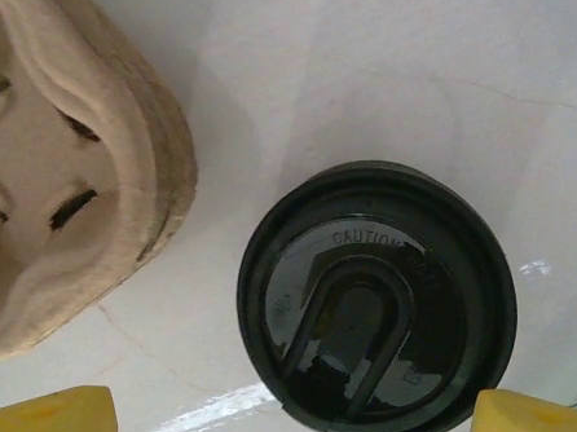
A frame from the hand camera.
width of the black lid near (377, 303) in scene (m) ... 0.086
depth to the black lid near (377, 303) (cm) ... 15.7
